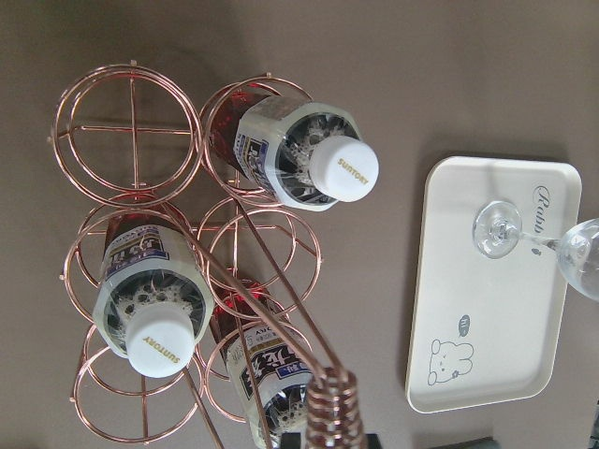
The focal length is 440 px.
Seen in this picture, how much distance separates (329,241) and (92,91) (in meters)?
0.26

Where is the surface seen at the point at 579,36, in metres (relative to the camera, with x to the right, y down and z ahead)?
(0.331, -0.226, 0.511)

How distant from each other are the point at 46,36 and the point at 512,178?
49.4 centimetres

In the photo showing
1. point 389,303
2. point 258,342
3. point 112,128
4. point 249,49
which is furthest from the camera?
point 389,303

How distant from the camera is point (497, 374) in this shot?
1.843 ft

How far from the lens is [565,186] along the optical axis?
0.54m

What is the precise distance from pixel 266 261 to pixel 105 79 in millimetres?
218

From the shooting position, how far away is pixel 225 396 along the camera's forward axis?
0.45m

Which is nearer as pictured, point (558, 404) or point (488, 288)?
point (488, 288)

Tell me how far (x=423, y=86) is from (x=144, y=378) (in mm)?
409

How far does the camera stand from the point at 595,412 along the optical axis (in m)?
0.64

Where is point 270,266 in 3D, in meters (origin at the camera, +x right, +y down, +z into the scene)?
(-0.029, 0.040, 0.442)

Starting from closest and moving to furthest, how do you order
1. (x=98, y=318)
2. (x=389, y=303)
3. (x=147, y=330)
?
(x=147, y=330) < (x=98, y=318) < (x=389, y=303)

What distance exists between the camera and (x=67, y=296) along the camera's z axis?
387mm

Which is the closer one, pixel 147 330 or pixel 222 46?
pixel 147 330

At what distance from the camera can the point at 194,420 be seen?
1.463 feet

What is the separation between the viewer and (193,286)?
25.2 centimetres

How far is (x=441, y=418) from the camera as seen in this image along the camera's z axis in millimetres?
547

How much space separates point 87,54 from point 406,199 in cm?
33.6

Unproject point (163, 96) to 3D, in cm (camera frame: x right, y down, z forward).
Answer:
(-12.0, -11.5, 38.3)

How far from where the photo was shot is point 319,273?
0.46 m

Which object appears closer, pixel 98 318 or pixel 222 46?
pixel 98 318

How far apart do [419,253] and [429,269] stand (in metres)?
0.03
